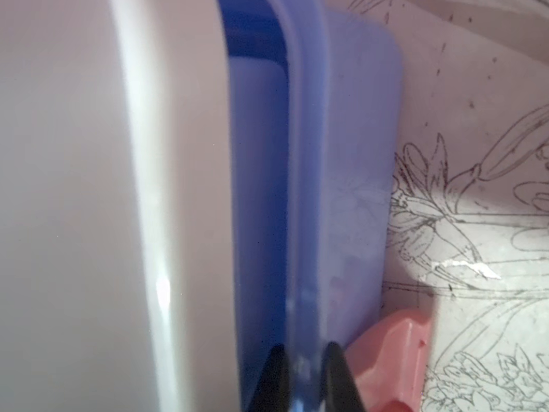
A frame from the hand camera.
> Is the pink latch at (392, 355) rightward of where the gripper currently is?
Yes.
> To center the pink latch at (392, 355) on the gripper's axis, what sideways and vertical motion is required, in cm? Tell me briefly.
Move 3.2 centimeters right and 2.7 centimeters down.
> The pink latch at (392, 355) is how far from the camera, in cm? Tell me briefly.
12.7 centimeters, roughly.
